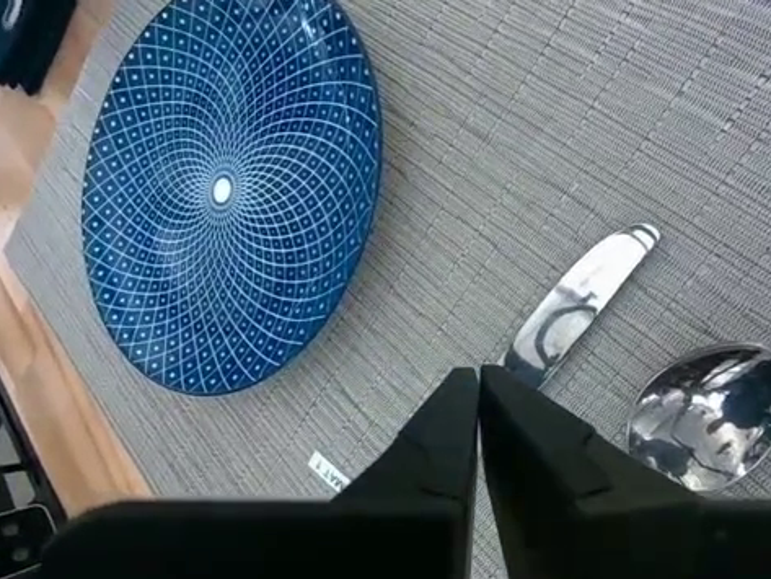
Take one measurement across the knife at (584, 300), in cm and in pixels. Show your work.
True span ≈ 1.8 cm
Edges: (560, 280), (599, 312)
Span in pixels = sqrt((599 - 560)^2 + (312 - 280)^2) = 50 px
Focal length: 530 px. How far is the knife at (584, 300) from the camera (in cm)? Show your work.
Distance from the camera = focal length * true span / span in pixels = 530 * 1.8 / 50 = 19.1 cm
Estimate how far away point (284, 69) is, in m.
0.258
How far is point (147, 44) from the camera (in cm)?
29.2
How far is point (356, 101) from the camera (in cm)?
22.8
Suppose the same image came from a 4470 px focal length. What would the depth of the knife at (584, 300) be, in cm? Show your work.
Distance from the camera = focal length * true span / span in pixels = 4470 * 1.8 / 50 = 160.9 cm
